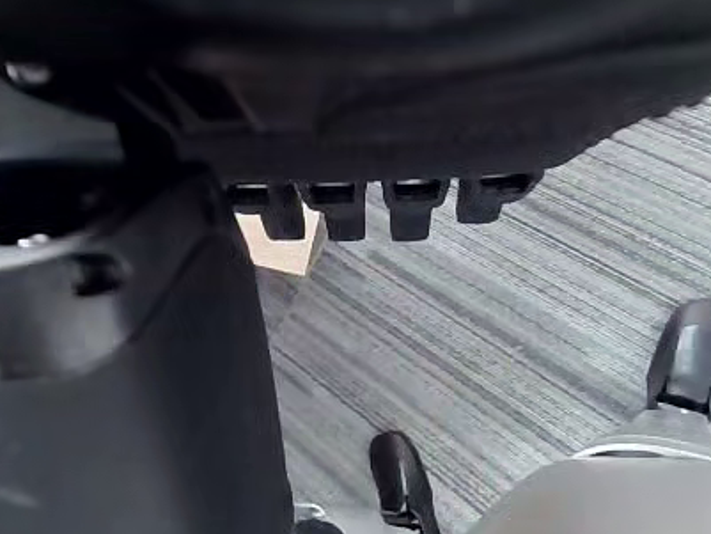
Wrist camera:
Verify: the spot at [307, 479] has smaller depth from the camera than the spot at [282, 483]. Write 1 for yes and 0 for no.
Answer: 0
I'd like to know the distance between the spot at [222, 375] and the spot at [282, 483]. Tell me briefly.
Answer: Approximately 2.6 cm.
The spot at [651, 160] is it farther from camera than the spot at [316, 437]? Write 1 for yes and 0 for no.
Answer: 0
